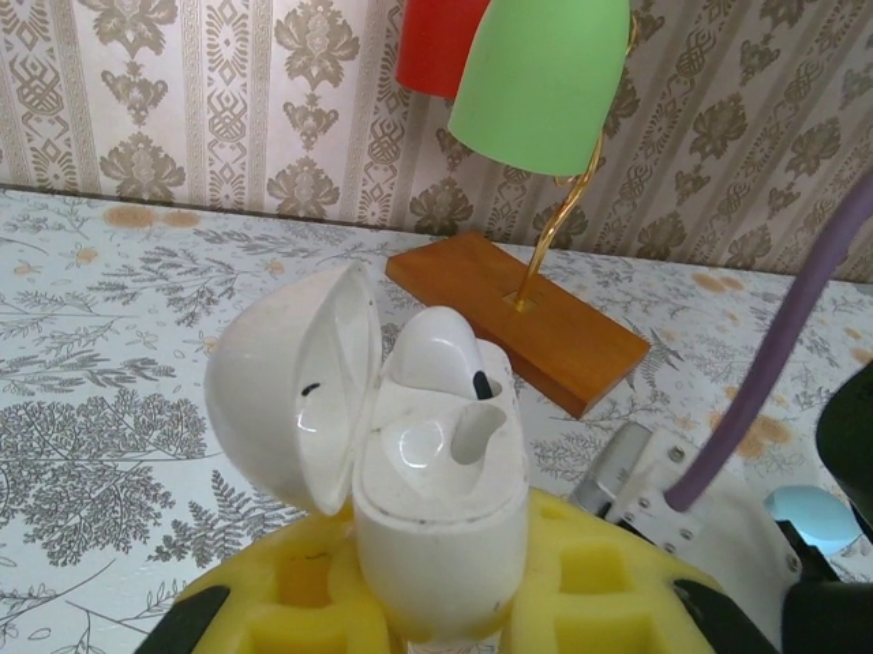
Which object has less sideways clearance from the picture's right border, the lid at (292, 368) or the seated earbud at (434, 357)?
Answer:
the seated earbud
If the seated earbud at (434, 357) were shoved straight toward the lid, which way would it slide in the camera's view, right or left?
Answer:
left
